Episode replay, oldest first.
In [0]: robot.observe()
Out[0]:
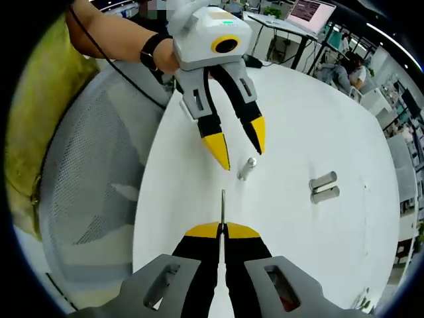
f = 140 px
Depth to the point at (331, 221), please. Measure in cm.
20.7 centimetres
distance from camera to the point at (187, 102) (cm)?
14.0 centimetres
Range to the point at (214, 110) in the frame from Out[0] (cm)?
15.4 centimetres
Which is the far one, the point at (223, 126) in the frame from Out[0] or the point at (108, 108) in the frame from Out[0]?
the point at (223, 126) in the frame from Out[0]
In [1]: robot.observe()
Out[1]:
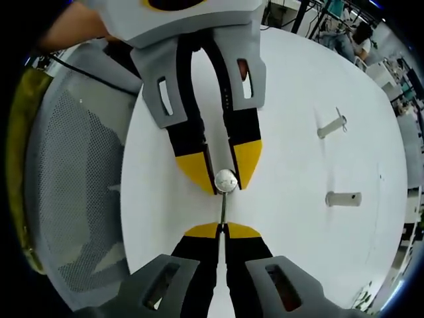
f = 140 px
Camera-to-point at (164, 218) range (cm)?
16.7 centimetres
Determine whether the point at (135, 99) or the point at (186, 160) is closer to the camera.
the point at (186, 160)
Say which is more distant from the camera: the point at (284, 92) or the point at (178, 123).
the point at (284, 92)
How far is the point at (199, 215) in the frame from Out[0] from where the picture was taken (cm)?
21.0 centimetres
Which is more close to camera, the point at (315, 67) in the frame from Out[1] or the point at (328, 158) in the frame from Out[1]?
the point at (328, 158) in the frame from Out[1]
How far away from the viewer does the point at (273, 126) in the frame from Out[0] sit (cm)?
29.0 centimetres
